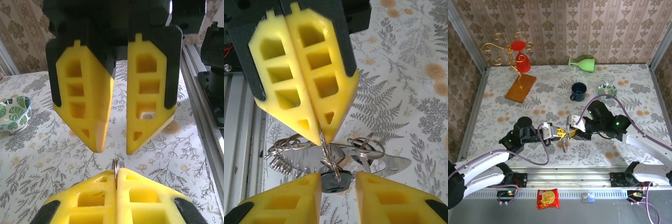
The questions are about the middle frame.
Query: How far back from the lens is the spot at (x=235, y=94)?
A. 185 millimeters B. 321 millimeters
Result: B. 321 millimeters
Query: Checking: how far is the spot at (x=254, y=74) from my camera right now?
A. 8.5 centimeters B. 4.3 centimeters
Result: A. 8.5 centimeters
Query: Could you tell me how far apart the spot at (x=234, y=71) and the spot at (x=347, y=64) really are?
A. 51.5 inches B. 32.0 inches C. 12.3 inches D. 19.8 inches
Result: C. 12.3 inches
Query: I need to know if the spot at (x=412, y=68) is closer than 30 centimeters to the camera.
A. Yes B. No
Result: B. No
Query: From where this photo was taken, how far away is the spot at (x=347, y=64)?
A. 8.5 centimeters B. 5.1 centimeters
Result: A. 8.5 centimeters
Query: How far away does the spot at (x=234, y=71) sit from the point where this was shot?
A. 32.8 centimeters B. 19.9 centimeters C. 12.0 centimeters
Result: A. 32.8 centimeters
